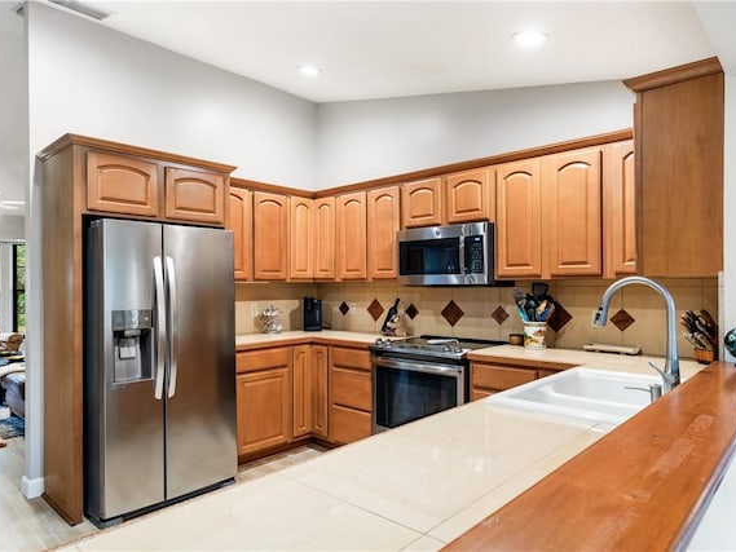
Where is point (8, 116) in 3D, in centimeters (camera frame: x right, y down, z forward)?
(-331, -146, 453)

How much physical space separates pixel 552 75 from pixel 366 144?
169 cm

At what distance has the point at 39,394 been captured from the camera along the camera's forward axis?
2979 millimetres

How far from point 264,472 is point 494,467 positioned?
2.68 m

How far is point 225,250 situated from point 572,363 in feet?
6.99

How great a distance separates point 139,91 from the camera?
11.3 ft

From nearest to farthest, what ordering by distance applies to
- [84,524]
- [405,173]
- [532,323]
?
[84,524], [532,323], [405,173]

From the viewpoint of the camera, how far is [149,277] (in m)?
2.76

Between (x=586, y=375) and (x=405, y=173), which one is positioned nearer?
(x=586, y=375)

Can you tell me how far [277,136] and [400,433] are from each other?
11.7 ft

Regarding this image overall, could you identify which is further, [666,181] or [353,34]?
[353,34]

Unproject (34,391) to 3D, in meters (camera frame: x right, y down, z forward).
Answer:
(-2.01, 0.69, 2.97)

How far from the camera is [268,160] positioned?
432 centimetres

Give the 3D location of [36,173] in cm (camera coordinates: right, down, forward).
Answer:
(-200, -62, 297)

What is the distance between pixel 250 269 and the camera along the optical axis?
12.7 ft

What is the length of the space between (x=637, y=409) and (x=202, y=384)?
7.59 ft

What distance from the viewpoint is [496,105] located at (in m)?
3.67

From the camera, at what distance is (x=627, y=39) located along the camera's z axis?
2548mm

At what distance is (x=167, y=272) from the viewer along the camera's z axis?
2.80 m

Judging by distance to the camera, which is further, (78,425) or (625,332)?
(625,332)

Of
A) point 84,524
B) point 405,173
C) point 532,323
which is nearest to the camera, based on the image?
point 84,524

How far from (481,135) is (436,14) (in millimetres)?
1312

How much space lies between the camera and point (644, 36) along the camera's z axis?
250cm
